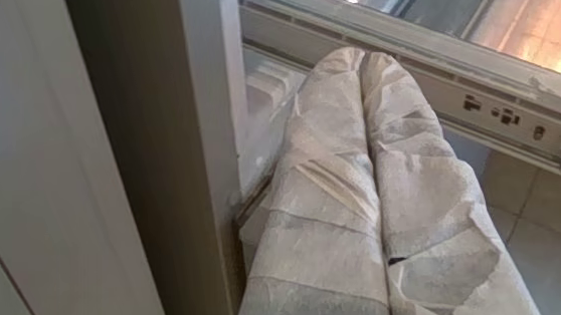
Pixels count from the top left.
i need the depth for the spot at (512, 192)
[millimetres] 1423 mm or so.
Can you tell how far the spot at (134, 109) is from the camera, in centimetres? It's 31.5 cm away.
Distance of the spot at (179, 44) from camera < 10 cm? No
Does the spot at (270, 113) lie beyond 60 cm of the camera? No
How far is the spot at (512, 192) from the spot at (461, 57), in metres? 1.169 m
